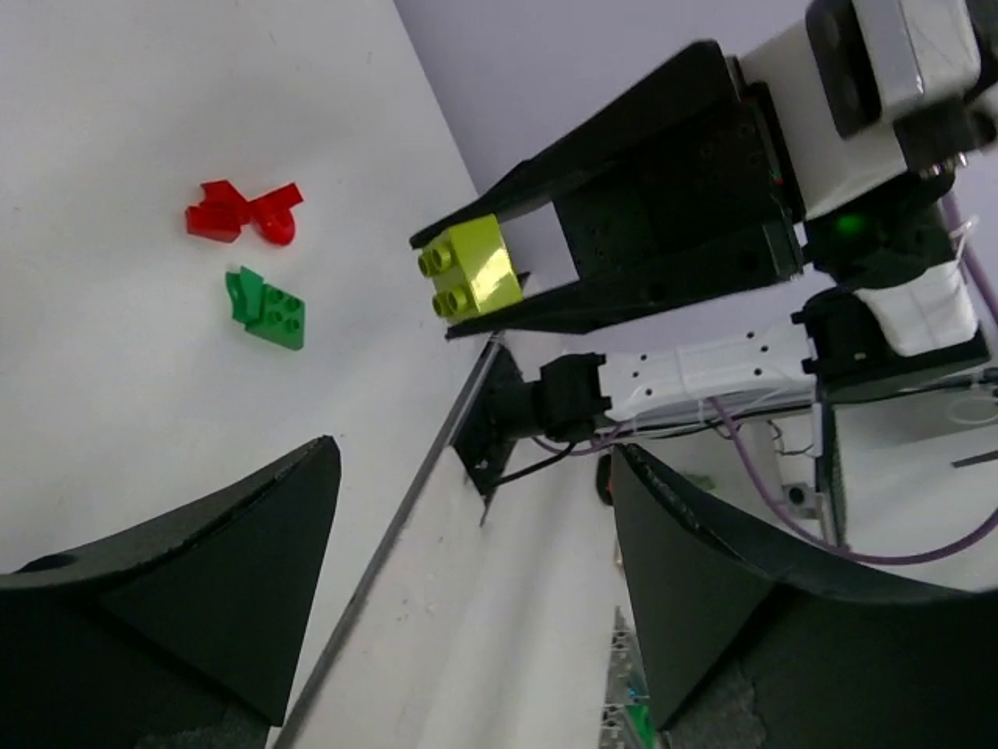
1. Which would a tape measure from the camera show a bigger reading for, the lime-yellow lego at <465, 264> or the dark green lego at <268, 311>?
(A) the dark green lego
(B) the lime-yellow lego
A
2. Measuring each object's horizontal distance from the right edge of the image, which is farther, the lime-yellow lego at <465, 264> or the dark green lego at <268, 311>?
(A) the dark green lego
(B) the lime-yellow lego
A
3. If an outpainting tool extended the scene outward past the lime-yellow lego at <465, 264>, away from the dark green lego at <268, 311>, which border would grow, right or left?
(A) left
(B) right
B
